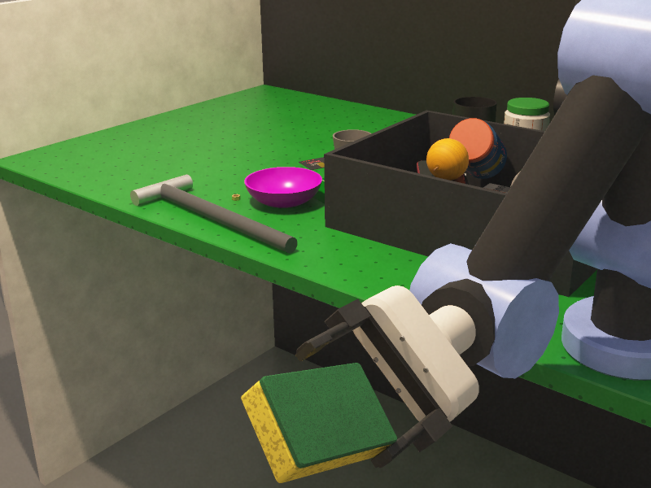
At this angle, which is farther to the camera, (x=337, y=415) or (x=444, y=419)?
(x=444, y=419)

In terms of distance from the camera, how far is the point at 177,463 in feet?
6.623

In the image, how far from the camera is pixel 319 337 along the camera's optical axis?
68.4 cm

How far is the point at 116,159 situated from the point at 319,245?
57.5cm

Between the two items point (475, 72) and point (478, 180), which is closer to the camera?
point (478, 180)

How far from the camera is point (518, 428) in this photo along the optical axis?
201.0cm

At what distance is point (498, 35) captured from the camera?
5.603ft

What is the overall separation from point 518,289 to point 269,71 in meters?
1.444

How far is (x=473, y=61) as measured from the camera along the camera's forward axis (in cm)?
176.4

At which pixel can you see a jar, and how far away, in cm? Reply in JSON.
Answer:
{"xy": [481, 147], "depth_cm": 129.9}

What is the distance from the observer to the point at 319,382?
64.4cm

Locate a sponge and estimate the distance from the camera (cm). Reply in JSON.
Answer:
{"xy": [317, 420], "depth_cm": 61.8}

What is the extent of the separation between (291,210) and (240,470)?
859 mm

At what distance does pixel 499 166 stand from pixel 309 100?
30.09 inches

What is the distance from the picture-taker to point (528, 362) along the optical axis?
88.0 centimetres

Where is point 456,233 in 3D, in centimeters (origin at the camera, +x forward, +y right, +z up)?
(117.4, 18.2, 1.5)

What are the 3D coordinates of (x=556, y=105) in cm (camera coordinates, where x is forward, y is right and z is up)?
(138.9, 38.1, 22.9)

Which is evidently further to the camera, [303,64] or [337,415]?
[303,64]

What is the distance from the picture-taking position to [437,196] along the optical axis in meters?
1.172
